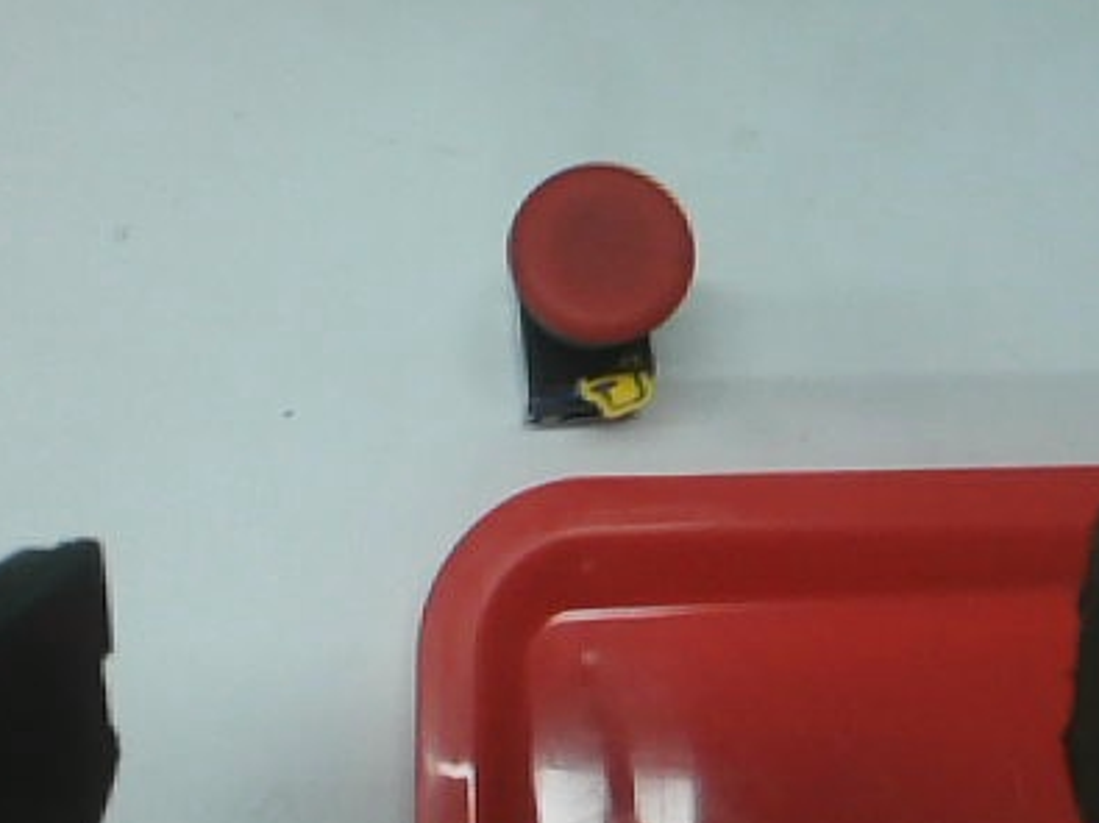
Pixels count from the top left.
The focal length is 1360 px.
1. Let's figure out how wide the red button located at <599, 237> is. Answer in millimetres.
38 mm.
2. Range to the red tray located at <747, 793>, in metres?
0.315 m.
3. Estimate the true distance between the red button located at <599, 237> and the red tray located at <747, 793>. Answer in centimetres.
13.5 cm.
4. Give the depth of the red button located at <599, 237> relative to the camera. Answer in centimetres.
28.1 cm.
